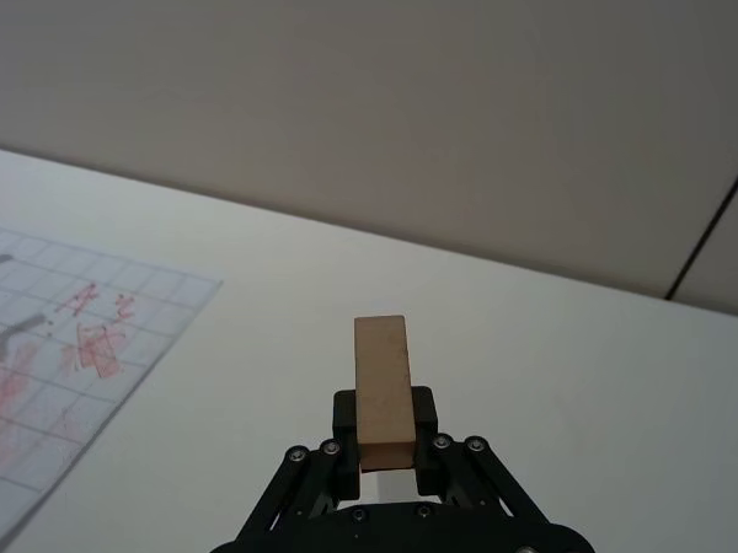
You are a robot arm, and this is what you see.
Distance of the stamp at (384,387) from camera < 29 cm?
Yes
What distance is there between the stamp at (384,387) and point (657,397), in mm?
It comes to 238 mm.
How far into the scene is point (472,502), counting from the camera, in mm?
It's roughly 122 mm from the lens.
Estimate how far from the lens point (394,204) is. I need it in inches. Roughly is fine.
About 17 in from the camera.
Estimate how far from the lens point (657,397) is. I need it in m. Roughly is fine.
The depth is 0.31 m.
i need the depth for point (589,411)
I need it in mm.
I'd estimate 301 mm.
